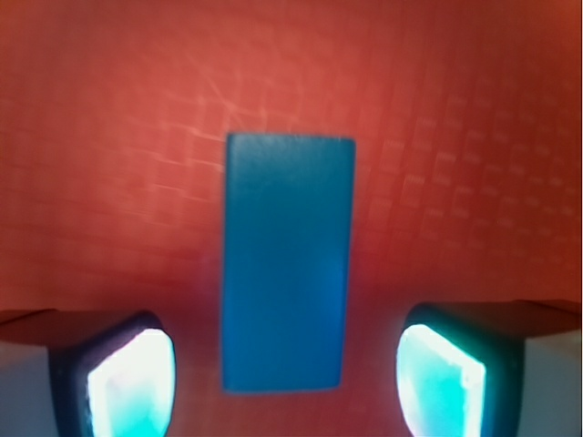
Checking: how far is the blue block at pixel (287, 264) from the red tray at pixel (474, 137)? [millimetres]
68 millimetres
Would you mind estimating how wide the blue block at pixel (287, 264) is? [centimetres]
2.8 centimetres or so.
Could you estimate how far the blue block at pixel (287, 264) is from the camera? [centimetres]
Around 6.7 centimetres.
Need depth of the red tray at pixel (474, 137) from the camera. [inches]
3.3 inches.
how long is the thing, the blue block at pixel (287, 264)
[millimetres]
Probably 59 millimetres.
